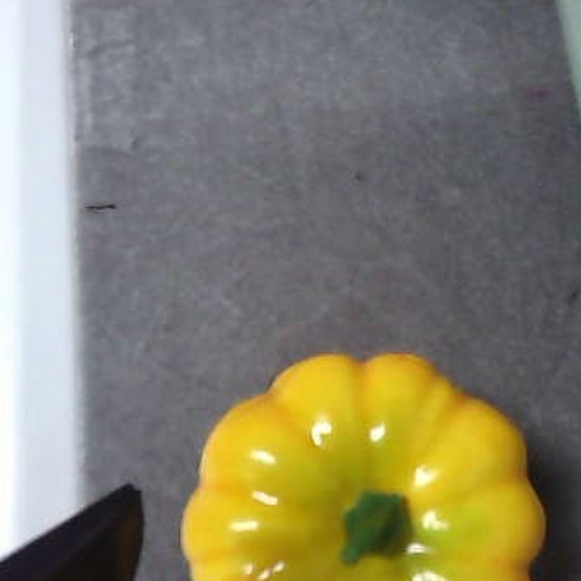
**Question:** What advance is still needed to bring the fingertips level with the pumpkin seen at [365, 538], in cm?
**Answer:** Approximately 2.1 cm.

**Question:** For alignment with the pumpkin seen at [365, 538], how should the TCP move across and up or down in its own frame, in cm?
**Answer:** 0.3 cm left, then 2.1 cm down.

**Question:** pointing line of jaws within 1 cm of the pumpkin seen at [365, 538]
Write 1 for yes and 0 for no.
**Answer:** 0

